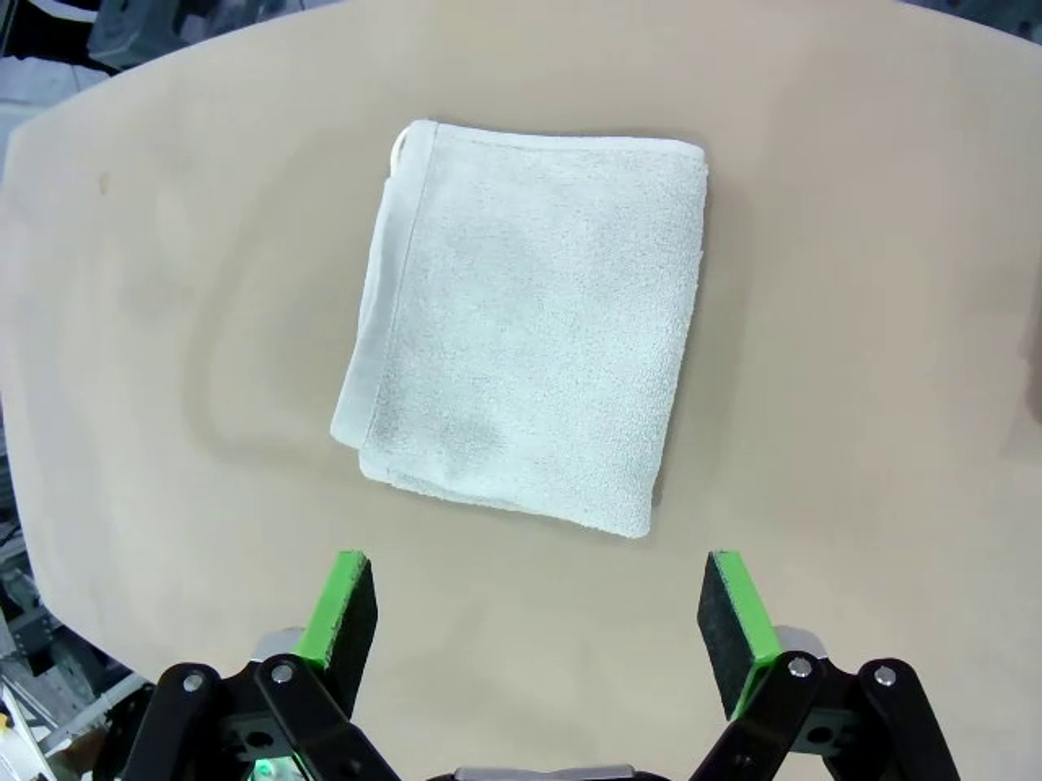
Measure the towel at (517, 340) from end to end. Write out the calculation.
Real size ≈ 20.5 cm
Endpoints: (484, 504), (558, 137)
Size in the image = √((558 - 484)² + (504 - 137)²) = 374 px
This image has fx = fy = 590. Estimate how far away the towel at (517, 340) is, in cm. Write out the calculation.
Distance from the camera = focal length · real size / size in the image = 590 · 20.5 / 374 = 32.3 cm
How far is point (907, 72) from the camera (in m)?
0.223
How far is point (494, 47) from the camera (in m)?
0.283
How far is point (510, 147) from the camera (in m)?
0.291
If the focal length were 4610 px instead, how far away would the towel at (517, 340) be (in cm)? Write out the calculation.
Distance from the camera = focal length · real size / size in the image = 4610 · 20.5 / 374 = 252.7 cm
